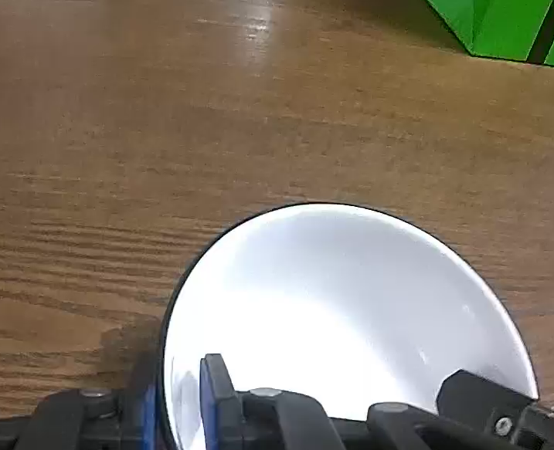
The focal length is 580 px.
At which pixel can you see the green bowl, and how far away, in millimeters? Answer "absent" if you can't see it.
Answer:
absent
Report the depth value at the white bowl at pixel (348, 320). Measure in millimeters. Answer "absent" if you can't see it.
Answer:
192 millimetres
